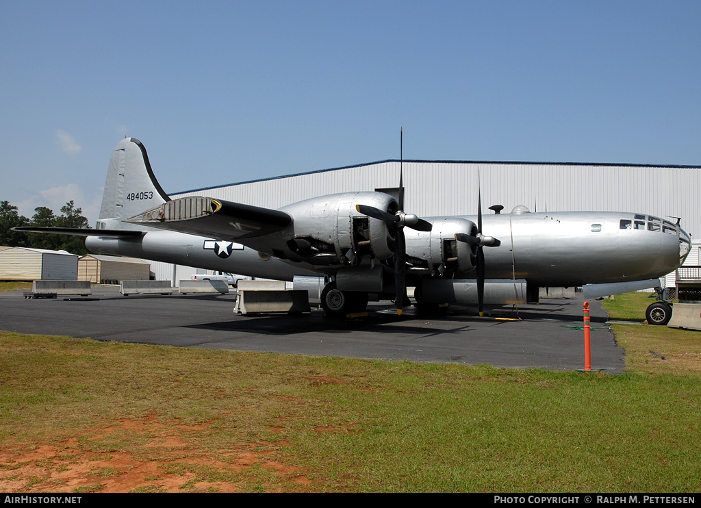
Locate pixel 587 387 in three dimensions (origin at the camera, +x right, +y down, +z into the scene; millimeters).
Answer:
(3170, 1794, 6957)

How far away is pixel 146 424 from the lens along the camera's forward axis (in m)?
5.19

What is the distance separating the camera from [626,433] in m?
4.89

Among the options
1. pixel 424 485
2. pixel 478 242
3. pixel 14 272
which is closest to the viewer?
pixel 424 485

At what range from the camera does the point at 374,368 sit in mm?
8492

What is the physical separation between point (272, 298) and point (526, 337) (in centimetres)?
980

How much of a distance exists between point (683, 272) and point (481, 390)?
36.6m

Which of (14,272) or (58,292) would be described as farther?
(14,272)

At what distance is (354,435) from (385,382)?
2582 mm

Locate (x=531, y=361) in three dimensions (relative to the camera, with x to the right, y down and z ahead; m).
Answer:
(3.22, 1.92, 9.23)

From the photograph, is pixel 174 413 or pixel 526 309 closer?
pixel 174 413

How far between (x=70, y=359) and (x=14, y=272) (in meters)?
62.8

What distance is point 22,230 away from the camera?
2052 centimetres

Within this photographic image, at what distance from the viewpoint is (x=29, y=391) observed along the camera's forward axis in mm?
6586

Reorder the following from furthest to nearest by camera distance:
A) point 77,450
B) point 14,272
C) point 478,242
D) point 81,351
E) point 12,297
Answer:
point 14,272 > point 12,297 > point 478,242 > point 81,351 > point 77,450

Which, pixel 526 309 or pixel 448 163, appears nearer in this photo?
pixel 526 309

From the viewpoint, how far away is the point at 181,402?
6129mm

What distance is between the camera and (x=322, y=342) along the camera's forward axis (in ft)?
39.6

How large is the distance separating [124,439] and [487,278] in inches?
664

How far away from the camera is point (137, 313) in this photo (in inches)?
764

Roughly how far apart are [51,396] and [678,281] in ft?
79.0

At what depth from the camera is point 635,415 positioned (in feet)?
18.1

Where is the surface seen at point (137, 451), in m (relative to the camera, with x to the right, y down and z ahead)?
(-1.77, 1.65, 4.33)
